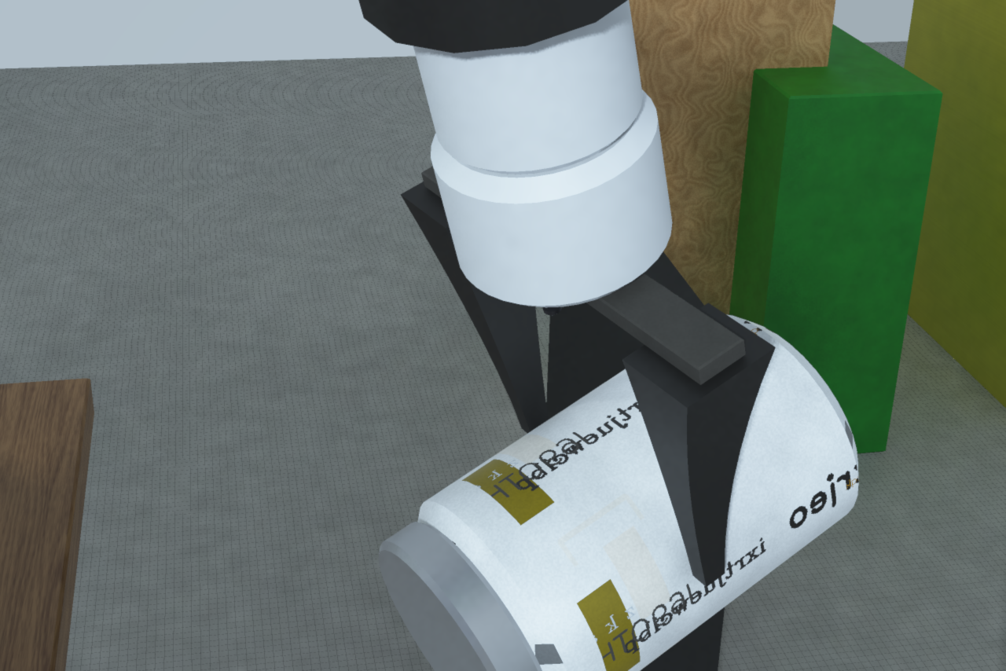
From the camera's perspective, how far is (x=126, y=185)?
3950 mm

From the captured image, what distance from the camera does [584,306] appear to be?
6.753 ft

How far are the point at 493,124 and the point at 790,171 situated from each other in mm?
2171

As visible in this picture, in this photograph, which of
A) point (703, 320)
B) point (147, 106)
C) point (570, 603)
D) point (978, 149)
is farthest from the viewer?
point (147, 106)

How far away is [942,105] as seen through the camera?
308.0cm

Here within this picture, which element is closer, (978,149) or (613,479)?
(613,479)

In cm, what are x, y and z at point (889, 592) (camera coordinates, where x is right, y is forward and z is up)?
(62.5, 234.4, -41.7)

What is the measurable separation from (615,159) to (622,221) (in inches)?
0.67

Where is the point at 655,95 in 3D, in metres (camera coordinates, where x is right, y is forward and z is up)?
(0.266, 2.522, 0.418)

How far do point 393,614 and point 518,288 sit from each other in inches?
76.75

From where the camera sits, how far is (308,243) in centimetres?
361.3

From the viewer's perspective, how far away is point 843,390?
8.748ft

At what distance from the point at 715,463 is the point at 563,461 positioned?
0.07 m

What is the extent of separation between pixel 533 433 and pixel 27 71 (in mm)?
4836

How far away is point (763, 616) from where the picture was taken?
228.0cm

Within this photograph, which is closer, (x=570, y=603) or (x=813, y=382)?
(x=570, y=603)

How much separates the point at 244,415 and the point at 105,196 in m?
1.30

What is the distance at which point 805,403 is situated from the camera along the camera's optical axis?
45.8 cm

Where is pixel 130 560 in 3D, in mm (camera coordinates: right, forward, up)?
(-612, 2377, -370)

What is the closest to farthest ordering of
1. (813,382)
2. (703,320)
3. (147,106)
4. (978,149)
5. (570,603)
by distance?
(703,320) → (570,603) → (813,382) → (978,149) → (147,106)

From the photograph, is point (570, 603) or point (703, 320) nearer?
point (703, 320)

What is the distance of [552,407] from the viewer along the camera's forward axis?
2.31 m

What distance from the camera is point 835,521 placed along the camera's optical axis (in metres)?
0.48
